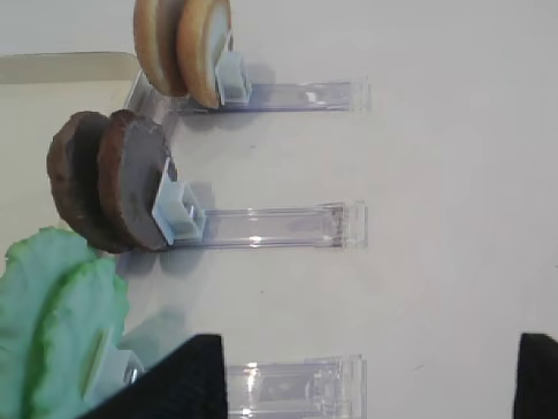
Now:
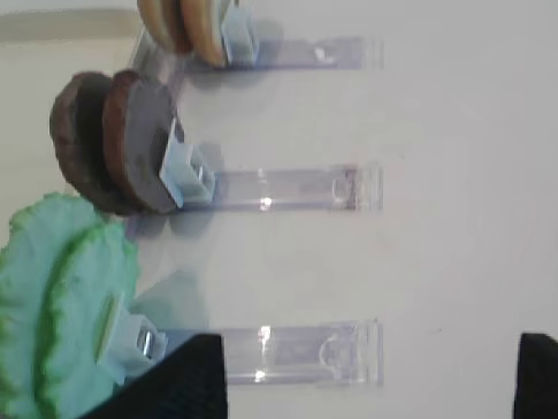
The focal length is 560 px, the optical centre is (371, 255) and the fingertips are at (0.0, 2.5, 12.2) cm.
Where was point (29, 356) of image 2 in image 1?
[18, 386]
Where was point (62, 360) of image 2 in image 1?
[50, 392]
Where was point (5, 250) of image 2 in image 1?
[1, 279]
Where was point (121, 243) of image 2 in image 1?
[112, 278]
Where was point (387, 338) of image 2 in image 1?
[370, 375]
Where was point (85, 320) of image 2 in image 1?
[74, 353]
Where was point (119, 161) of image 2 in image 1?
[112, 198]
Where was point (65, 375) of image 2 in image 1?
[52, 408]
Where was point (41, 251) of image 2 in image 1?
[35, 283]
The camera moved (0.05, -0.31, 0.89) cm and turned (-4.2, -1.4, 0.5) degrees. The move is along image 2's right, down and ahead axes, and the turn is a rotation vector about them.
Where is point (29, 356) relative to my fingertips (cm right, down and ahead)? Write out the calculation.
Match in image 1: (18, 386)
Lens distortion: small
Corrected for the turn = (18, 386) rotated by (4.2, 1.4, -0.5) degrees = (43, 345)
Shift in x = 43 - 29 = 14 px
Pixels from centre = 43 - 371 = -328 px
Depth = (focal length * move right - pixels from centre * move ahead) / shift = (560 * 0.05 - (-328) * 0.89) / 14 = (28 - (-291.92)) / 14 = 319.92 / 14 = 22.9 cm
Right of the camera ~ -13.8 cm
Down from the camera ~ 4.1 cm
Offset = (right, down, depth) - fingertips = (-13.8, 4.1, 22.9) - (0.0, 2.5, 12.2) = (-13.8, 1.6, 10.7) cm
Is that point where the fingertips would close? no
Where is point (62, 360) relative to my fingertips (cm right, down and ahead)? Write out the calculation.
Match in image 1: (50, 392)
Lens distortion: small
Corrected for the turn = (50, 392) rotated by (4.2, 1.4, -0.5) degrees = (74, 350)
Shift in x = 74 - 62 = 12 px
Pixels from centre = 74 - 371 = -297 px
Depth = (focal length * move right - pixels from centre * move ahead) / shift = (560 * 0.05 - (-297) * 0.89) / 12 = (28 - (-264.33)) / 12 = 292.33 / 12 = 24.4 cm
Right of the camera ~ -13.3 cm
Down from the camera ~ 4.5 cm
Offset = (right, down, depth) - fingertips = (-13.3, 4.5, 24.4) - (0.0, 2.5, 12.2) = (-13.3, 2.0, 12.2) cm
Is that point where the fingertips would close? no
